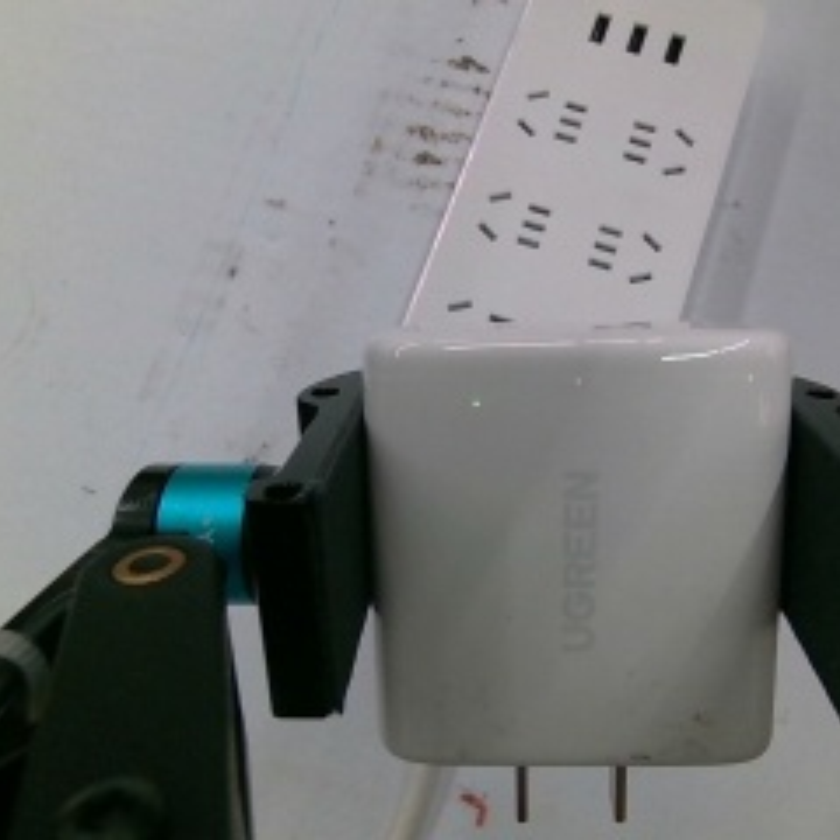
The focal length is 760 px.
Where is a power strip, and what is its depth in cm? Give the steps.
Location: (586, 190)
Edges: (482, 133), (713, 203)
Size in the image = √((713 - 482)² + (203 - 133)²) = 241 px
True size ≈ 8.4 cm
Distance from the camera = focal length · true size / size in the image = 760 · 8.4 / 241 = 26.5 cm
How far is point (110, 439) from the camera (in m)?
0.27
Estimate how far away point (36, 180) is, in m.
0.30
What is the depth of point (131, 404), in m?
0.28
